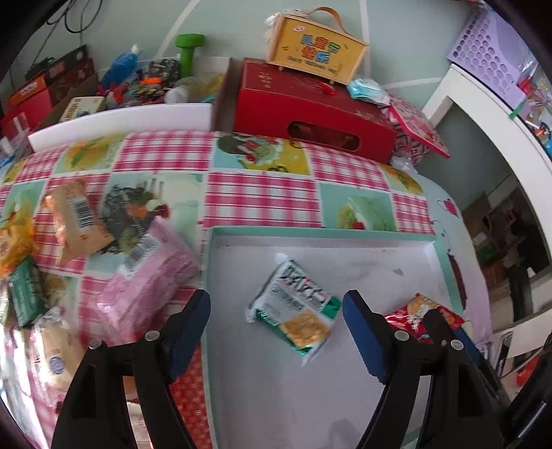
- Compute the depth of the checked tablecloth @ [262, 197] in camera coordinates. Reply in plain English.
- Maybe 22.0cm.
- The pink wrapped pack @ [151, 276] nearer to the lens than the surface at [282, 58]?
- yes
- I need to know: is the green-and-white cracker packet @ [293, 318] nearer the camera than the surface at [373, 72] is?
- yes
- If you stretched a string from the pink wrapped pack @ [151, 276] straight to the surface at [196, 378], how long would it be? Reply in plain English.
- approx 8.2cm
- Assess if the surface at [240, 61] is at a larger distance from the camera than the surface at [204, 144].
- yes
- How far is the surface at [196, 378] from me, looking through this camera? Reply in plain English.
- That's 12.2cm.
- Is the surface at [153, 190] further away from the camera than the surface at [205, 137]?
- no
